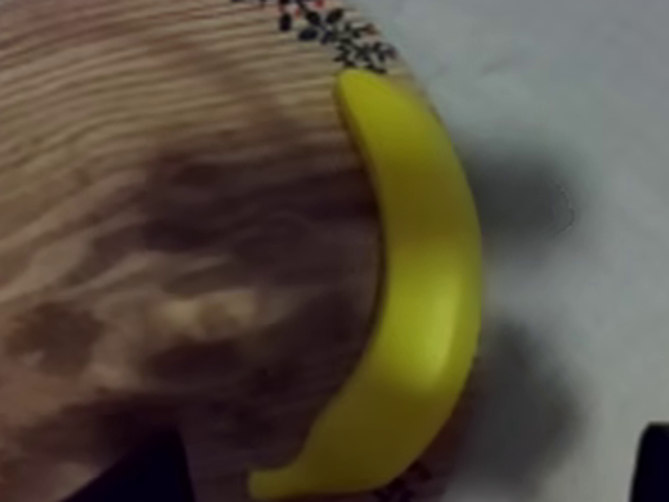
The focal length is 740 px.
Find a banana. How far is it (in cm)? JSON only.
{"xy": [408, 313], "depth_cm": 22.4}
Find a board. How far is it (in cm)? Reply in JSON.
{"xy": [12, 275], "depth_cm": 23.8}
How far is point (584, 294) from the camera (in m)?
0.27
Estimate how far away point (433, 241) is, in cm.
22.6
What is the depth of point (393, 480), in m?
0.24
